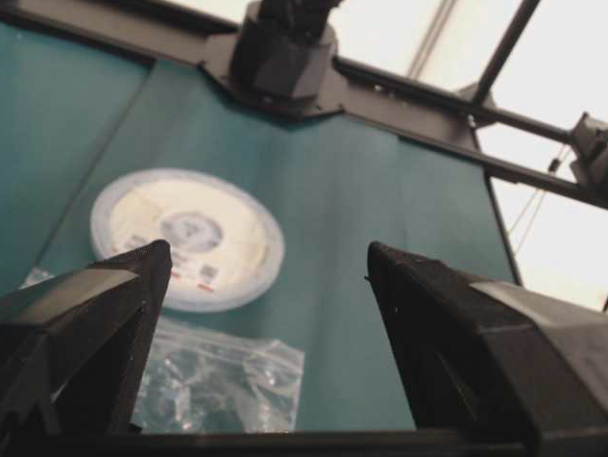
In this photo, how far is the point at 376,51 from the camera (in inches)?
53.23

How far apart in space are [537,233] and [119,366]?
1.290 m

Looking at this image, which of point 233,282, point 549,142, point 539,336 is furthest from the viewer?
point 549,142

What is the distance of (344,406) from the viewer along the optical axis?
46.3cm

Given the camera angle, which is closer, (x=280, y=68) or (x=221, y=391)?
(x=221, y=391)

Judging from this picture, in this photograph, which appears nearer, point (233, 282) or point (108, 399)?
point (108, 399)

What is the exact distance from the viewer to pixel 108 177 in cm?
57.0

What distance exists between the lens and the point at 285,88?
2.449 feet

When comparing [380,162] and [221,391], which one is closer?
[221,391]

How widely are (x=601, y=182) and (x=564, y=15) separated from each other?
58.3 centimetres

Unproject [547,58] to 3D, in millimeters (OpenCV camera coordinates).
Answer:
(515, -360, 1297)

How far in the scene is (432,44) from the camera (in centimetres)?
133.7

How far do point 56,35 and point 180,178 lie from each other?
303mm

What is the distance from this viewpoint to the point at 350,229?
62.7cm

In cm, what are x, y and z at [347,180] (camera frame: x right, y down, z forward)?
(4.9, -5.4, 69.3)

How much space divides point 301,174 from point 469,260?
7.96 inches

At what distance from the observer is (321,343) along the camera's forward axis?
50.1cm

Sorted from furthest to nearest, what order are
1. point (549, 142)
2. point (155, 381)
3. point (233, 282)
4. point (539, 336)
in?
point (549, 142) > point (233, 282) > point (155, 381) > point (539, 336)

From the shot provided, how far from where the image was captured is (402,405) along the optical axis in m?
0.482

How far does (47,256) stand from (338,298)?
0.247 metres

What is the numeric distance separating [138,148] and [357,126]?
300 millimetres

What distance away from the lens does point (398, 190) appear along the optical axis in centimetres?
70.9

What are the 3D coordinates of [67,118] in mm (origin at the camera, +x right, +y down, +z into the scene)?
(-243, -113, 623)
